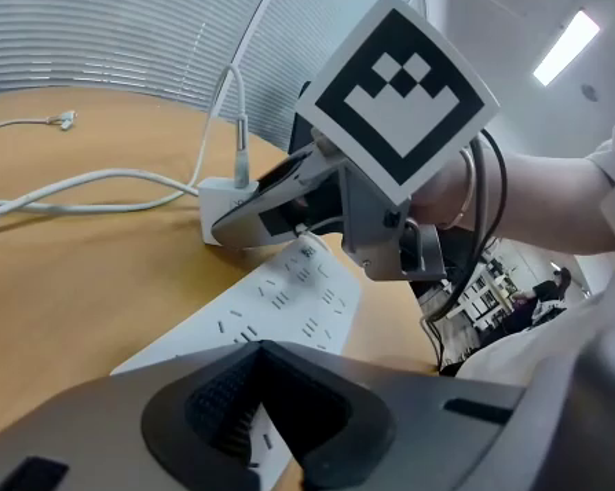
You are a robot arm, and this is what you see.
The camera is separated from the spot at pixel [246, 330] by 11.2 centimetres.
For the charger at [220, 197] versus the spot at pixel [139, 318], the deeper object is the charger at [220, 197].
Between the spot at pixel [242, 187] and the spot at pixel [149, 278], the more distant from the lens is the spot at pixel [242, 187].
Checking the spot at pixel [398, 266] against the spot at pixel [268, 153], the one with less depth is the spot at pixel [398, 266].
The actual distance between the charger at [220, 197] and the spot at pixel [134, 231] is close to 8.1 centimetres.
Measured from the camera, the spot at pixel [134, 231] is 13.4 centimetres away.
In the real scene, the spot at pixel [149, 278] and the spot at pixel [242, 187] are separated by 10.0 centimetres, point to point.
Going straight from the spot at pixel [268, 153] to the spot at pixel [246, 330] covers 54.0 centimetres.
